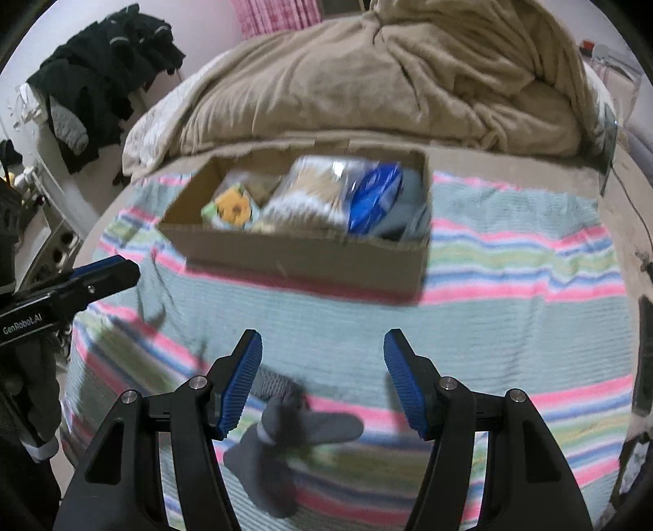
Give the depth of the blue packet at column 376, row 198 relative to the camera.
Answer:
18.5 centimeters.
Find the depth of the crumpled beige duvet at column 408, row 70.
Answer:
30.4 centimeters.
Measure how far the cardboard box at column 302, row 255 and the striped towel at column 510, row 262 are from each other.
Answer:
18.4 centimeters.
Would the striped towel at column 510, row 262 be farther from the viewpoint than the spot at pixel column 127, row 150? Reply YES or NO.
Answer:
NO.
